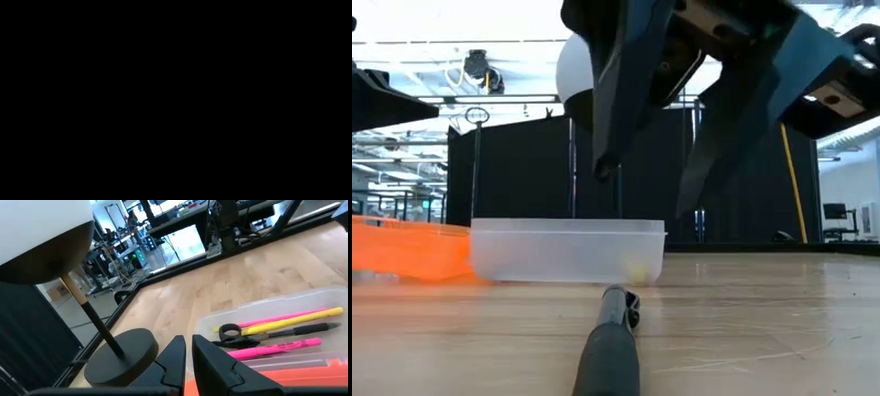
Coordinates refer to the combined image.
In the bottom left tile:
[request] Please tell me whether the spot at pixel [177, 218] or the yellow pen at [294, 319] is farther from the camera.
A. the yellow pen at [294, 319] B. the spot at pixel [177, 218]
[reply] B.
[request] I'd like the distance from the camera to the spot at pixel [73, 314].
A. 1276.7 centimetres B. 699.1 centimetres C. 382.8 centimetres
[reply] C.
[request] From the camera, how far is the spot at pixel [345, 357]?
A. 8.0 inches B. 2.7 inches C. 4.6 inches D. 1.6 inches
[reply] A.
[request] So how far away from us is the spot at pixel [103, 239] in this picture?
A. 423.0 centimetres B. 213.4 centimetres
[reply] A.
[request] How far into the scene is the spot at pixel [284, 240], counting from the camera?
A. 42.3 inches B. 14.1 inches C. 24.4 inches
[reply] C.
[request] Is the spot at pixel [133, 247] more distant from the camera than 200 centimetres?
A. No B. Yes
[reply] B.
